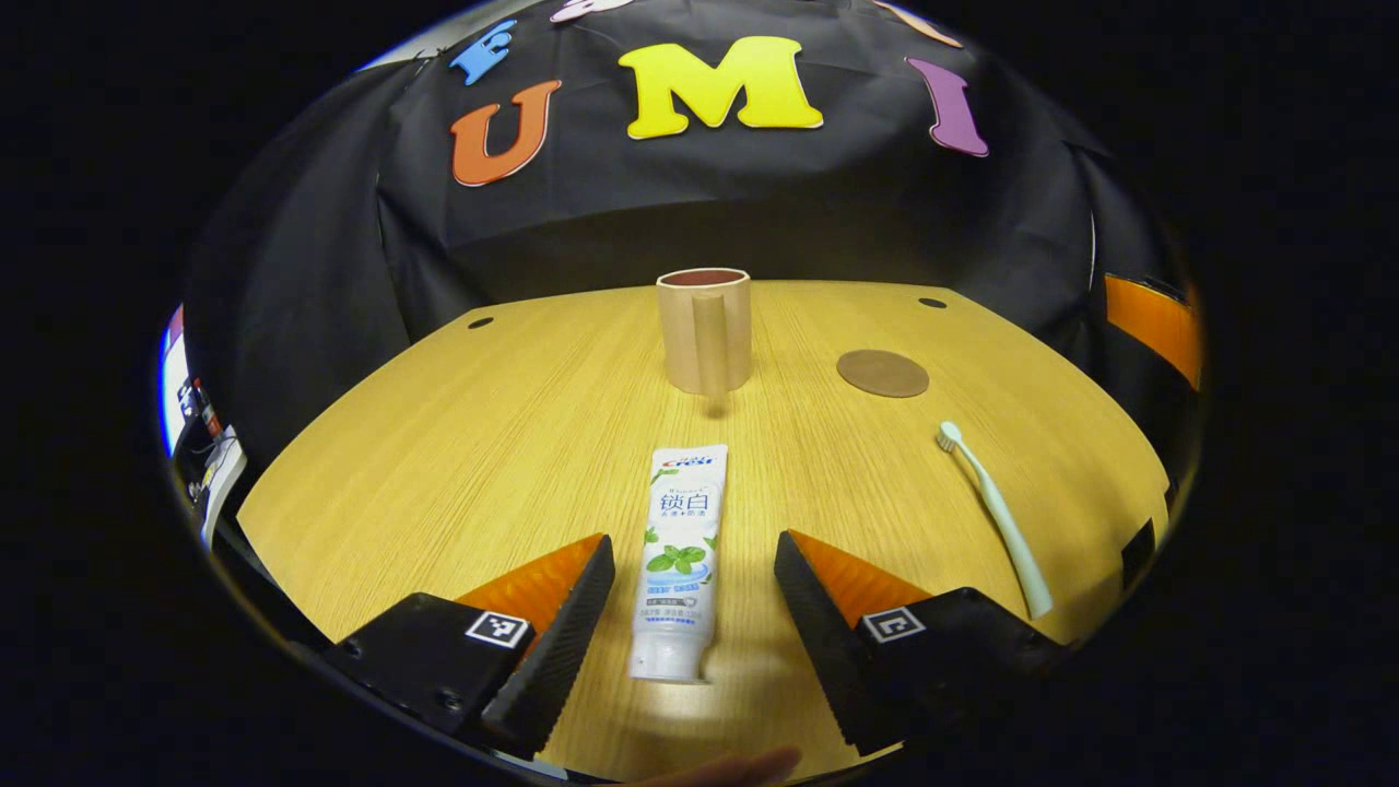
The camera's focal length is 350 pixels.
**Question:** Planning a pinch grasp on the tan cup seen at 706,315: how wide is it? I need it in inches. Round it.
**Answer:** 3 in

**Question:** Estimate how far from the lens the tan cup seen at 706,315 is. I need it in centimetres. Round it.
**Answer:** 24 cm

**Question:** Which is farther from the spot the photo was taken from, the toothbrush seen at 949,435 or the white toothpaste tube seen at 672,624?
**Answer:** The toothbrush

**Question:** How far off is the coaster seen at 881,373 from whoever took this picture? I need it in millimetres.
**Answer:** 310 mm

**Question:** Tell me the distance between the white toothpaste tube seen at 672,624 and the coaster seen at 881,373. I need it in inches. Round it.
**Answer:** 12 in

